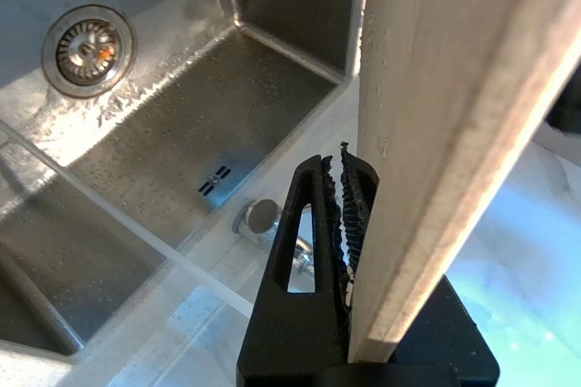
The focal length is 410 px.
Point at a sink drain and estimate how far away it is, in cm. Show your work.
Location: (87, 56)
Opposite edges: (80, 97), (95, 5)
Size in the image = √((95 - 80)² + (97 - 5)²) = 93 px
Actual size ≈ 11.4 cm
Distance from the camera = focal length · actual size / size in the image = 410 · 11.4 / 93 = 50.3 cm
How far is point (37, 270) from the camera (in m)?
0.474
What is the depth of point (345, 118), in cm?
66.6
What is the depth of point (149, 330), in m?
0.508
